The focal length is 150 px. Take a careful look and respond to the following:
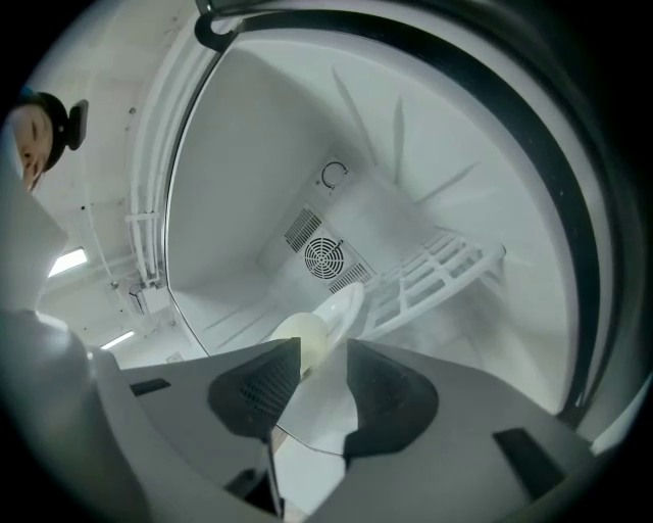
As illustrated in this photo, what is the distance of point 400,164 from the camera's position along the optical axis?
112 mm

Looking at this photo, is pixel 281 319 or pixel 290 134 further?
pixel 281 319

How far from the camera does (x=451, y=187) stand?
0.230 ft

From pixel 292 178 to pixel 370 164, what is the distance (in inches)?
5.11

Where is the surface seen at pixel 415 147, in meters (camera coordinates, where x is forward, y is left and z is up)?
(0.069, -0.053, 0.066)

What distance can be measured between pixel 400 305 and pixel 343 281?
0.178m

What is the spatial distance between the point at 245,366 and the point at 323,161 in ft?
0.955

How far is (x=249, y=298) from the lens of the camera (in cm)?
32.3

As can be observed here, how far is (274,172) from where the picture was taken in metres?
0.206

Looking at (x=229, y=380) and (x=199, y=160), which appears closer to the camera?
(x=229, y=380)

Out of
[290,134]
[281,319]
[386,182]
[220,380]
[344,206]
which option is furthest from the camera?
[281,319]

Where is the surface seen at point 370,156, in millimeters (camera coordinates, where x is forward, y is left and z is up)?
(168, -61, 134)

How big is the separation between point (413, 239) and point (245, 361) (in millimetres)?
253

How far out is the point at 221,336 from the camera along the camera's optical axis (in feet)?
0.779

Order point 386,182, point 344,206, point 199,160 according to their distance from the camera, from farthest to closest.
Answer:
point 344,206 > point 386,182 > point 199,160

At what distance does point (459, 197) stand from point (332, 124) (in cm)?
17.6

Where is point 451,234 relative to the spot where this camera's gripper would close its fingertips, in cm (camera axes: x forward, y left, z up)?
(2.2, -13.7, 8.2)

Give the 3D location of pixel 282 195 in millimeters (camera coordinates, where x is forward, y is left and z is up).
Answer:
(262, 74, 122)

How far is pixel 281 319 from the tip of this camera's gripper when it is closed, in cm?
26.6

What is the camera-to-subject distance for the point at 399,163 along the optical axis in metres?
0.112

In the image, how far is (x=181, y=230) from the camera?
16.3 cm

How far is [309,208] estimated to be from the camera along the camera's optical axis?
281mm

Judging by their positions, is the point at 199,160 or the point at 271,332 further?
the point at 271,332

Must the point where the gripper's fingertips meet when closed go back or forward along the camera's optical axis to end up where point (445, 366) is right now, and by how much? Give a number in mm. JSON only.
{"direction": "back", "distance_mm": 52}

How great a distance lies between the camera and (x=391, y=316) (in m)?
0.116

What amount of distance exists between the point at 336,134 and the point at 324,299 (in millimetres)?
303

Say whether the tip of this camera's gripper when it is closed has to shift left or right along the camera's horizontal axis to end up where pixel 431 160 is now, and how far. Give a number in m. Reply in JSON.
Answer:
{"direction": "right", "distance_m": 0.068}
